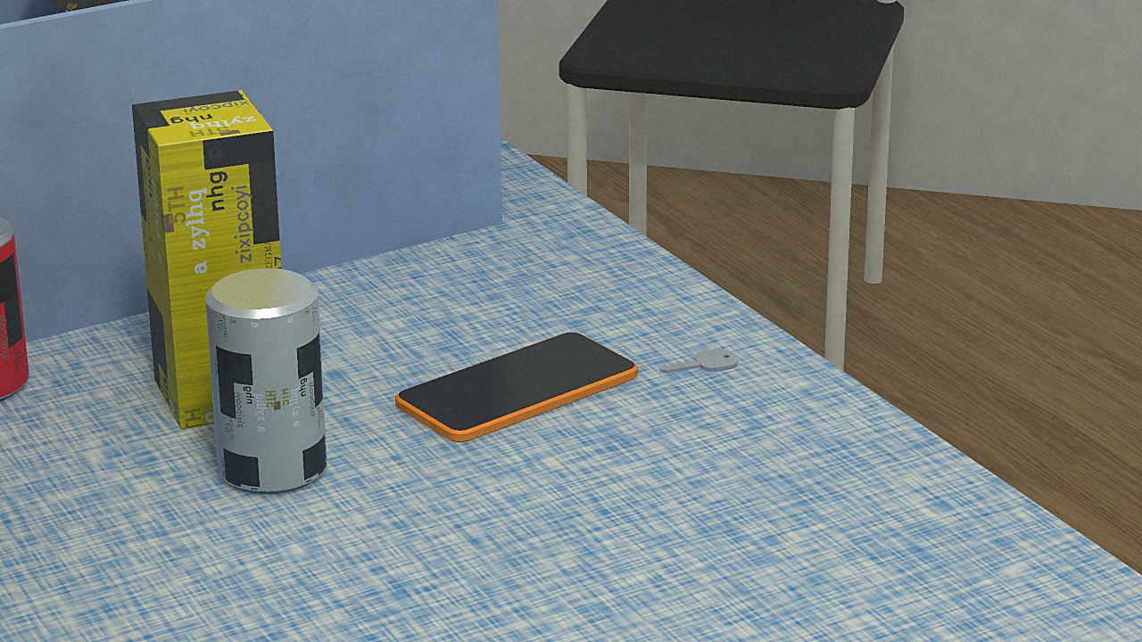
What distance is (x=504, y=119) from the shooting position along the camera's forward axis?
4.580 metres

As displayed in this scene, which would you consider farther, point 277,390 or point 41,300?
point 41,300

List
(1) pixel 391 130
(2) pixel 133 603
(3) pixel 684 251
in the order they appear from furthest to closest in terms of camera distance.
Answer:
(3) pixel 684 251 > (1) pixel 391 130 > (2) pixel 133 603

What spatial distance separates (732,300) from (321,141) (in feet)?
1.006

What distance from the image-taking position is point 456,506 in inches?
60.96

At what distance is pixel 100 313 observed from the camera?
1.776 metres

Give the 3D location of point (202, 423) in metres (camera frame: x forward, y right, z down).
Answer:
(1.641, -0.232, 0.065)

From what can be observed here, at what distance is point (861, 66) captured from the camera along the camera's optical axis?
143.62 inches

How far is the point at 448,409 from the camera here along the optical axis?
164.3 centimetres

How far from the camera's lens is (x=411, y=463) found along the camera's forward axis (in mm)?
1597

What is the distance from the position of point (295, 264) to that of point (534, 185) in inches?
9.21

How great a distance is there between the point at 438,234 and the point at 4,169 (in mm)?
342

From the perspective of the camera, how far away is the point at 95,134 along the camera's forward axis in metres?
1.724

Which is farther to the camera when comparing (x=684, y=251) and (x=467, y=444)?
(x=684, y=251)

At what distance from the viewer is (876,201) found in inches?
158.84

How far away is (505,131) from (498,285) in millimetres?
2776

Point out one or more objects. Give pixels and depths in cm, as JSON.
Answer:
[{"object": "can", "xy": [267, 380], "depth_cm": 152.6}, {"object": "box", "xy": [200, 226], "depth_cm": 158.6}]

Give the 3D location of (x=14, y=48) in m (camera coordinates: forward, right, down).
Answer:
(1.671, -0.356, -0.174)
